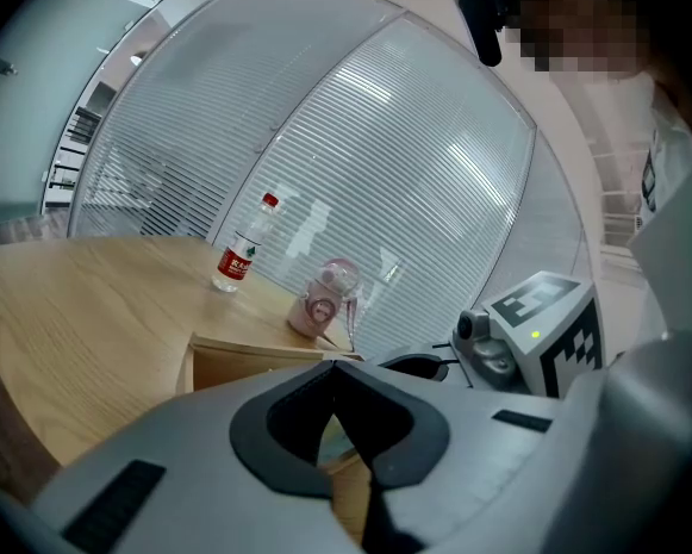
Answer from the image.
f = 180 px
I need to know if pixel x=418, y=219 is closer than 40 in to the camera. Yes.
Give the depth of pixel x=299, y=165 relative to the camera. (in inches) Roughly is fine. 21 in.
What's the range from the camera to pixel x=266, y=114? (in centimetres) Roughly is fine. 45 cm.
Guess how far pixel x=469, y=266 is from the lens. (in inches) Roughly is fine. 28 in.
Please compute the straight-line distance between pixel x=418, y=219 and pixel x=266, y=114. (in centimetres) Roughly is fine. 66 cm.
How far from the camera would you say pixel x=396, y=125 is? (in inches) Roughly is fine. 21 in.
